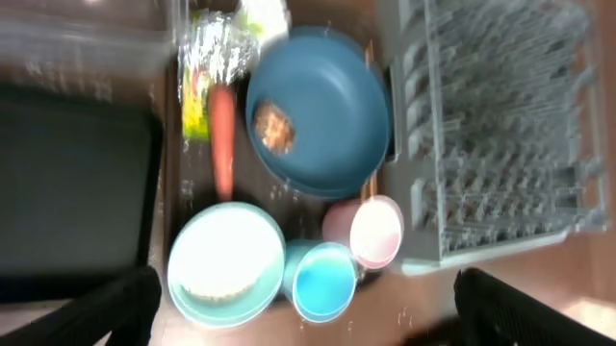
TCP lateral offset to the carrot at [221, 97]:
left: 0.098 meters
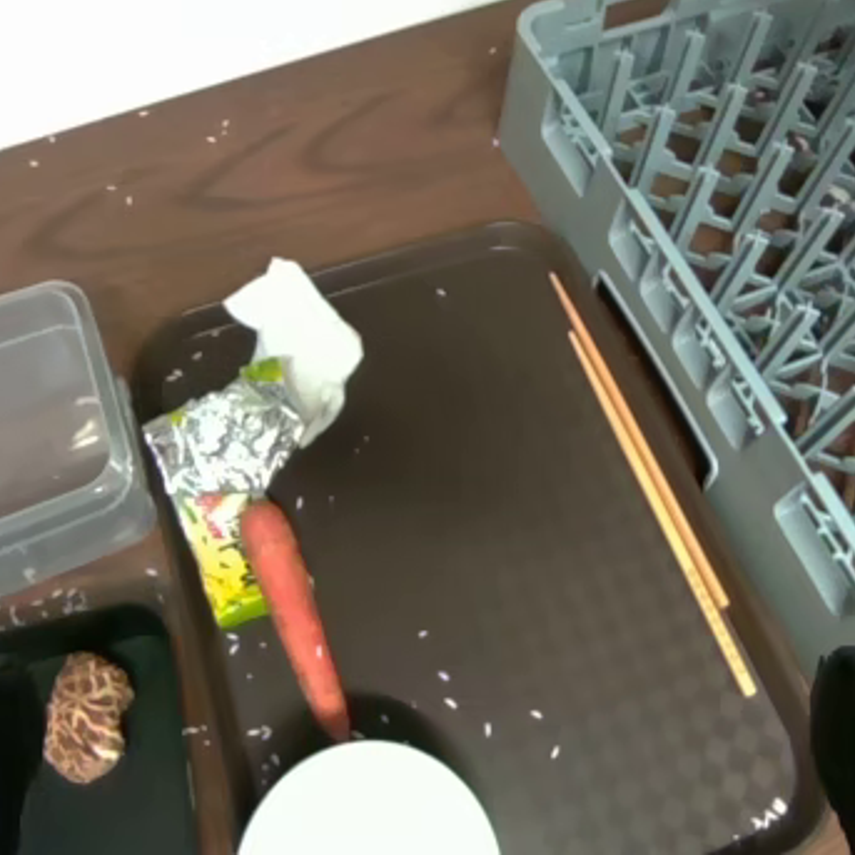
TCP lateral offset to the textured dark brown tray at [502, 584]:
right: 0.043 meters
